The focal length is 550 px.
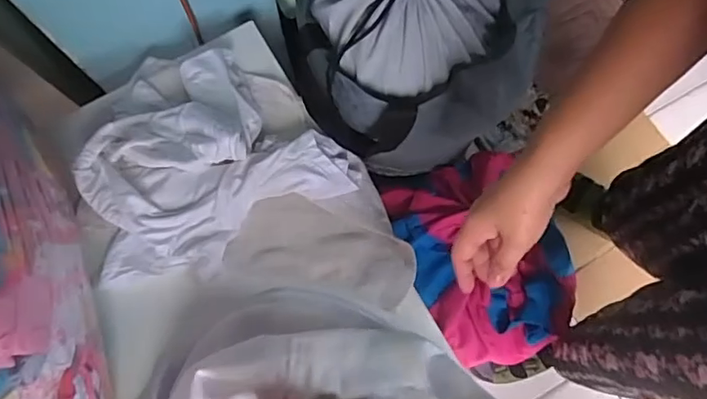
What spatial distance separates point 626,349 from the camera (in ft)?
2.17

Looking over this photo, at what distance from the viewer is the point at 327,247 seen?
0.74 meters

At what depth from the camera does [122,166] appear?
29.04 inches

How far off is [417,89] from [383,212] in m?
0.21

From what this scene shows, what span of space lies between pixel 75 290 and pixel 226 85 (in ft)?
1.08

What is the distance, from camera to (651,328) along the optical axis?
24.47 inches

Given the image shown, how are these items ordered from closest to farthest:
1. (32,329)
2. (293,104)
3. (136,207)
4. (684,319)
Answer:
(32,329) < (684,319) < (136,207) < (293,104)

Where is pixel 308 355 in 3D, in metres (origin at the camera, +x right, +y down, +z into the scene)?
(-0.049, 0.169, 0.596)

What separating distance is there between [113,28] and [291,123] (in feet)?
0.89

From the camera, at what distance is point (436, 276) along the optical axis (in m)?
0.88

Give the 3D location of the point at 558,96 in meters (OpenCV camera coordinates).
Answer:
(0.497, -0.249, 1.335)

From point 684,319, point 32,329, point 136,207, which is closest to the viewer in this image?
point 32,329

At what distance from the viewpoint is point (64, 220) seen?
65.3 centimetres

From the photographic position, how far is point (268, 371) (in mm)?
586

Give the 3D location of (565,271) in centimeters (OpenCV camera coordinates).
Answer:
(37.1, 12.5, 96.3)

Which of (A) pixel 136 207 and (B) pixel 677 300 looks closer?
(B) pixel 677 300

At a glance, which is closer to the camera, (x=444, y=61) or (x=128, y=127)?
(x=444, y=61)

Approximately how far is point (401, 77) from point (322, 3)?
0.12m

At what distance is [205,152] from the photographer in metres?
0.71

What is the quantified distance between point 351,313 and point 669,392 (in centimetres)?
37.2

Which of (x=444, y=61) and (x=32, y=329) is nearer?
(x=32, y=329)

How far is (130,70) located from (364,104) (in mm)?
427

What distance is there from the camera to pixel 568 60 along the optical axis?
4.361ft
